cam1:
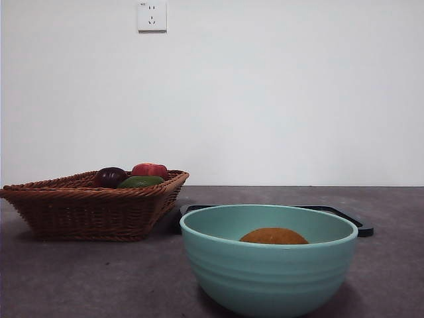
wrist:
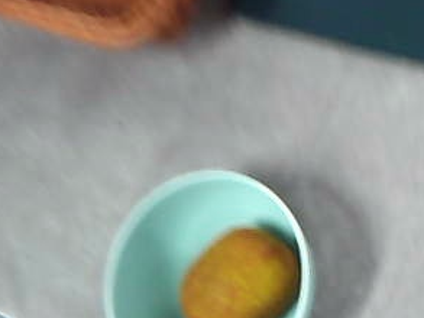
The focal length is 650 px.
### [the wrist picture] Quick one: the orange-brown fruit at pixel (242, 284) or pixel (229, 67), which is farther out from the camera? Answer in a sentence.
The farther one is pixel (229, 67).

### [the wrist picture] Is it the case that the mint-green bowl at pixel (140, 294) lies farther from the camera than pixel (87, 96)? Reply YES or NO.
NO

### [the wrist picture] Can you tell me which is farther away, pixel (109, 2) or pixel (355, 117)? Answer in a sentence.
It's pixel (109, 2).

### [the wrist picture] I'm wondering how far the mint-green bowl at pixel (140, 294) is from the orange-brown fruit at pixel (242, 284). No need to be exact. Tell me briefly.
Roughly 3 inches in a straight line.

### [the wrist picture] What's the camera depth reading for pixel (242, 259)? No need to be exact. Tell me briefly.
Roughly 14 inches from the viewpoint.

